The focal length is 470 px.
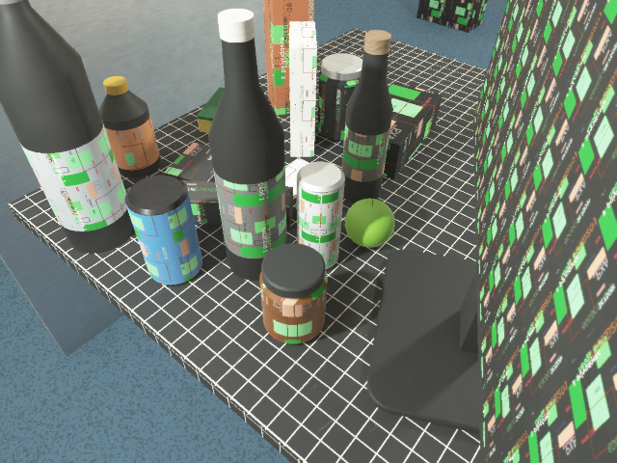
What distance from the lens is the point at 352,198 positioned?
683 mm

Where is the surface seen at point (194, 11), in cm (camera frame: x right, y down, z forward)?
(-25.8, -49.8, 107.0)

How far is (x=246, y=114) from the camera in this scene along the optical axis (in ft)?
1.433

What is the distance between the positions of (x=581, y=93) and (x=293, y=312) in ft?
1.021

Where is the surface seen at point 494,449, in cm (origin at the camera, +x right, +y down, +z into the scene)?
(11.6, 13.5, 29.5)

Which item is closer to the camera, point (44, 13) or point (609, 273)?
point (609, 273)

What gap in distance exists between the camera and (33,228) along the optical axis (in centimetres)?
65.0

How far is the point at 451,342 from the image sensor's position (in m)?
0.509

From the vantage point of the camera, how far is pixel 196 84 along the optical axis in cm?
117.2

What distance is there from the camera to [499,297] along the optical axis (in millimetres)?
343

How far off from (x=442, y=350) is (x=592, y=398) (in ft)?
1.070

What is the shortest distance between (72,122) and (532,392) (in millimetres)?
478

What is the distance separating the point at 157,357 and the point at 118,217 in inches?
30.09

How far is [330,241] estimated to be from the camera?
55.7 cm

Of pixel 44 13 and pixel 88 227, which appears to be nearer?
pixel 88 227

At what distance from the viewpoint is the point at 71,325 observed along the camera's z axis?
47.83 inches
